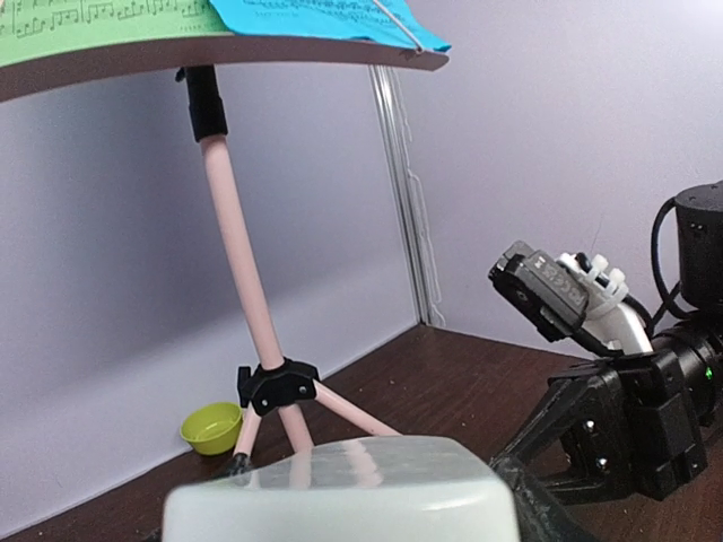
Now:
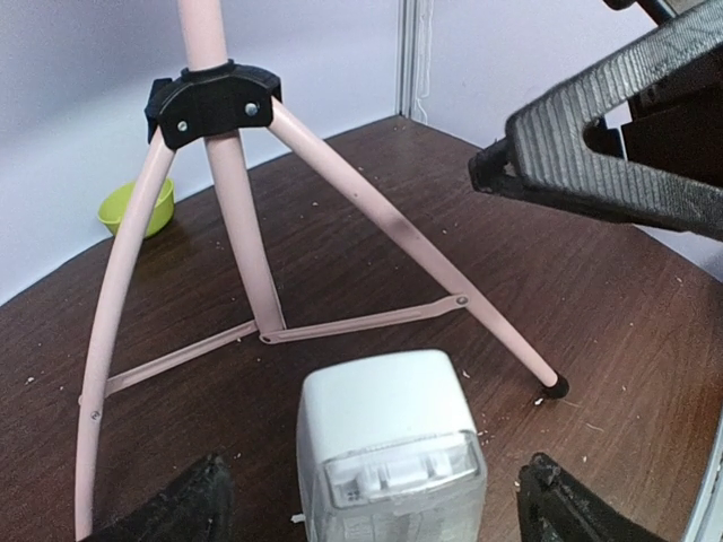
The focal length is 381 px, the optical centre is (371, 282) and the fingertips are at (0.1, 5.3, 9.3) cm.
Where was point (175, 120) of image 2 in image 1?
[260, 399]
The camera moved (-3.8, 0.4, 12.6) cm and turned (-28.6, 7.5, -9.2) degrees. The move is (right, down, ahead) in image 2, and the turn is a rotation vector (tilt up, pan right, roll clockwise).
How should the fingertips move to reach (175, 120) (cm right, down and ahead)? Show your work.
Same point in image 1: (260, 399)
Lens distortion: too large to triangulate
Depth ≈ 13.7 cm
Right of the camera ≈ -8.3 cm
Down from the camera ≈ -6.9 cm
Offset = (right, down, depth) − fingertips = (-8.3, -6.9, 13.7) − (0.1, 5.3, 9.3) = (-8.4, -12.2, 4.4) cm
Between the fingers? no
